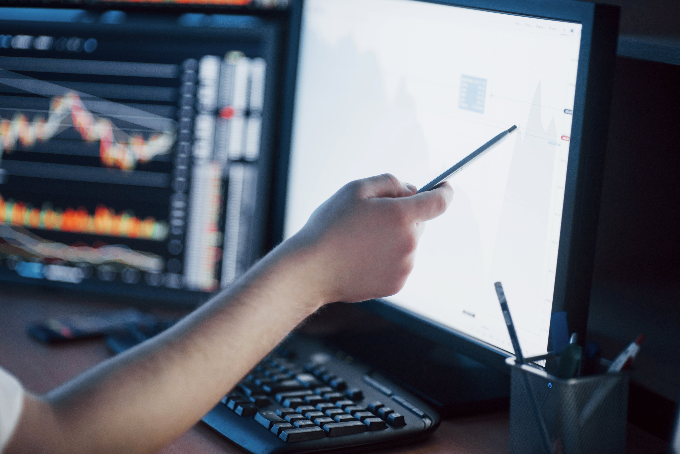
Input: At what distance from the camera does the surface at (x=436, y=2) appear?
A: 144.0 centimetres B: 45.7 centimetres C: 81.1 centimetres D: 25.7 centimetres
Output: C: 81.1 centimetres
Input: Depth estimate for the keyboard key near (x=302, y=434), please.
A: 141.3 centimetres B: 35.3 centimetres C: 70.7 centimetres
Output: C: 70.7 centimetres
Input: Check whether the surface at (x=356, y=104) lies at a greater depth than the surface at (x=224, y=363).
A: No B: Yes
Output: B: Yes
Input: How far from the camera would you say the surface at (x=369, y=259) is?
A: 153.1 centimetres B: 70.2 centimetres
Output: B: 70.2 centimetres
